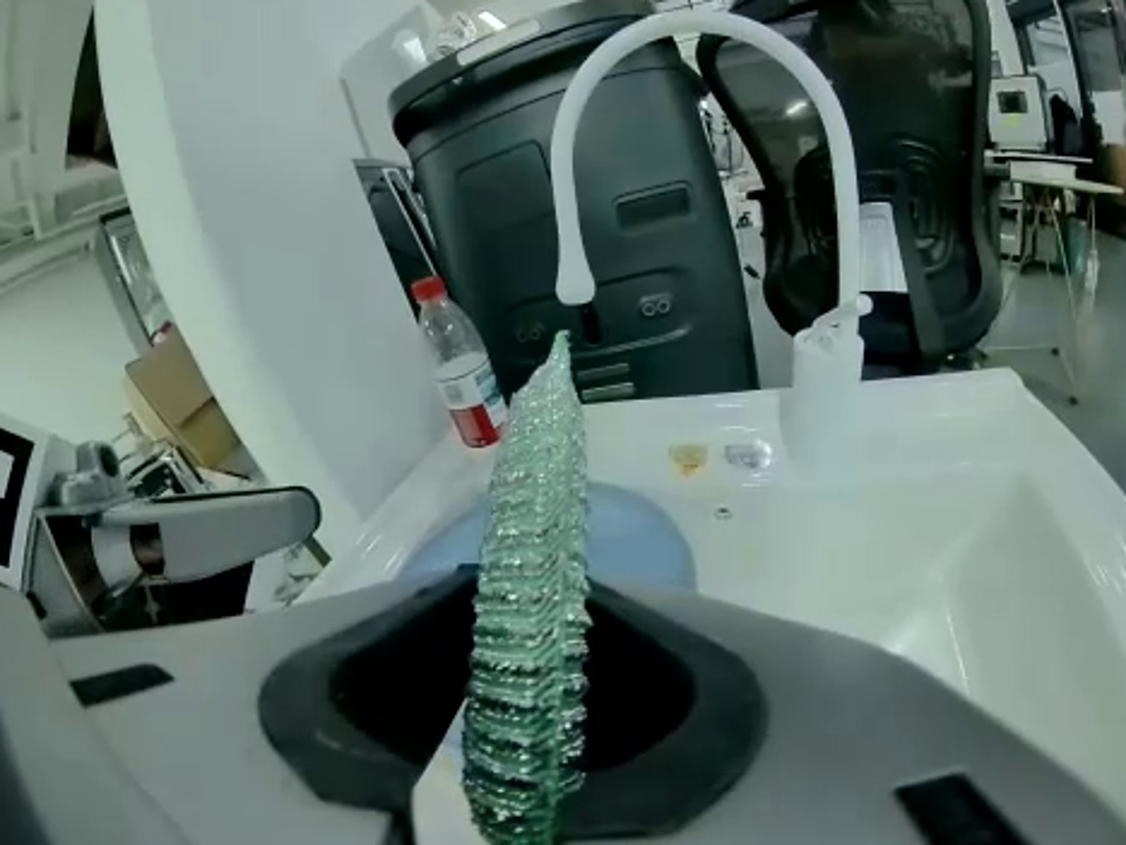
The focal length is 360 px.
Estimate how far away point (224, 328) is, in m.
0.336
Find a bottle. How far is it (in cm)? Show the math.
Location: (465, 376)
Edge pixels: (429, 277), (489, 444)
Span in pixels = √((489 − 429)² + (444 − 277)²) = 177 px
Real span ≈ 19.1 cm
Distance = focal length × real span / span in pixels = 360 × 19.1 / 177 = 38.8 cm
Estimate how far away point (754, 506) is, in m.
0.266
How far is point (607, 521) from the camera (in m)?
0.312
